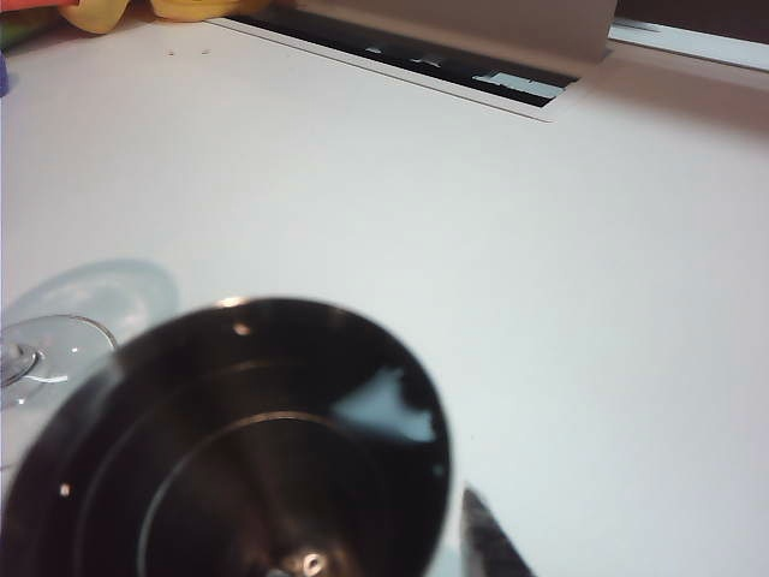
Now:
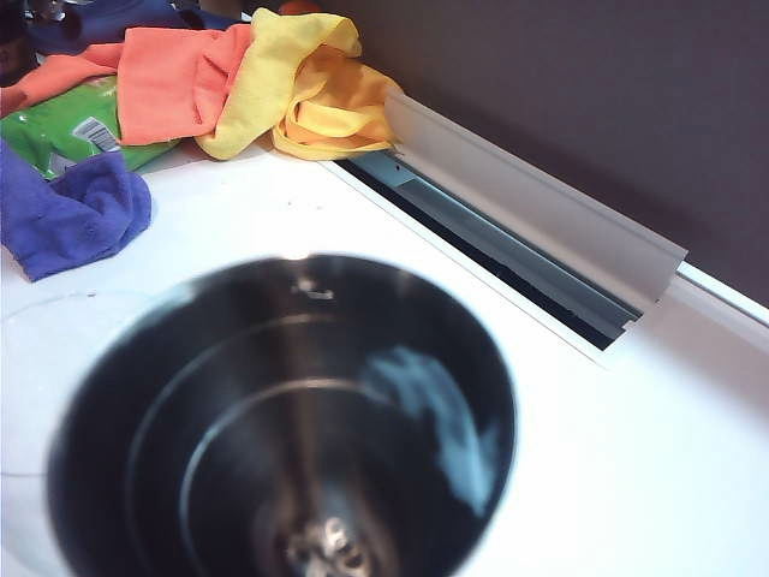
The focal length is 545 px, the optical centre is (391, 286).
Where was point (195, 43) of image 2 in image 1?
out of view
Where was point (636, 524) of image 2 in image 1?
[599, 237]
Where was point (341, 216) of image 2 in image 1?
[233, 55]
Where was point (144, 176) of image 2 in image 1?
[10, 60]
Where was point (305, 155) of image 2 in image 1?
[191, 15]
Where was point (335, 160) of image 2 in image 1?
[226, 15]
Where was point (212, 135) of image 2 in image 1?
[75, 4]
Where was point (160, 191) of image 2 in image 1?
[25, 67]
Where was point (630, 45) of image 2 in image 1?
out of view
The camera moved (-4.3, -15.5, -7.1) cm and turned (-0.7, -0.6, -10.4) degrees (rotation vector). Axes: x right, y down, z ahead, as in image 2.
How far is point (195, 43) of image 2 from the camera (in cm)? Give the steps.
Same point in image 1: out of view, so can't triangulate
Depth by eye ≈ 58.6 cm
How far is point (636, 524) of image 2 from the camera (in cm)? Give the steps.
Same point in image 1: (599, 237)
Lens distortion: small
With the camera's turn undone = (599, 237) rotated by (0.7, 0.6, 10.4) degrees = (612, 269)
Disparity in y = 269 − 524 = -255 px
Pixels from centre = 269 − 286 = -17 px
Depth = (focal length × move down − pixels from centre × move ahead) / disparity = (545 × (-15.5) − (-17) × (-7.1)) / (-255) = (-8447.5 − 120.7) / (-255) = -8568.2 / (-255) = 33.6 cm
